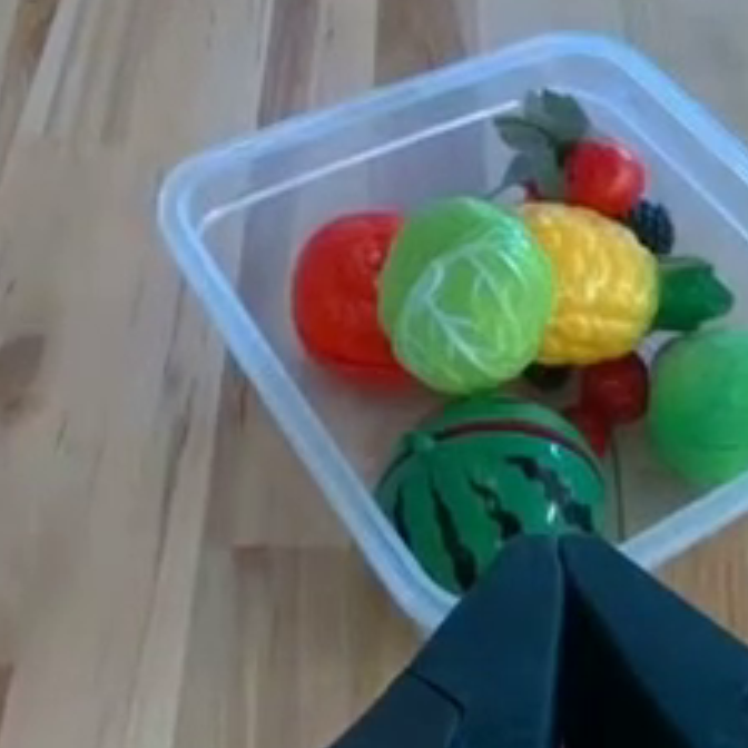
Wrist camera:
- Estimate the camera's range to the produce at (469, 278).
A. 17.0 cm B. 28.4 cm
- B
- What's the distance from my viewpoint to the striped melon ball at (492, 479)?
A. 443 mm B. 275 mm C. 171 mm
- B
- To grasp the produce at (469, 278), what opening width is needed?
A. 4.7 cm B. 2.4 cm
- A
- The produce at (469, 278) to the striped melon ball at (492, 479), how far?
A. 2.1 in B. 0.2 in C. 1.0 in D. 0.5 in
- A
